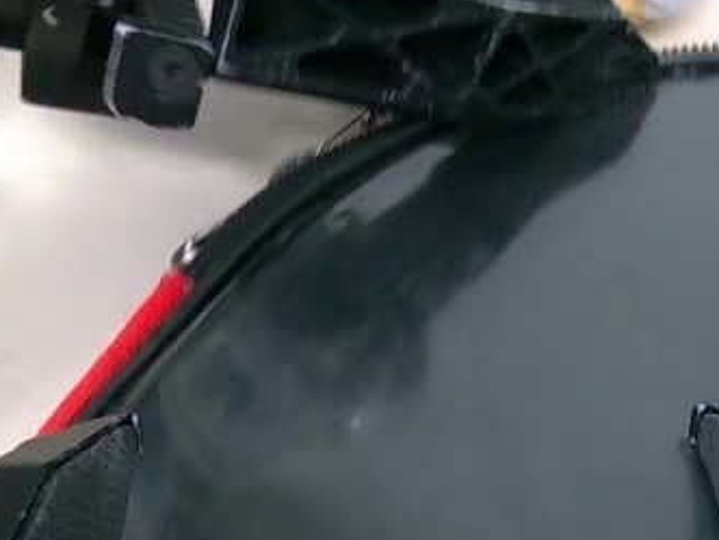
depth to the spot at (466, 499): 107 mm
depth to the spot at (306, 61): 133 mm
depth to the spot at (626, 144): 151 mm
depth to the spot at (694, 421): 102 mm
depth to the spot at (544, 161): 150 mm
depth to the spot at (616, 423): 112 mm
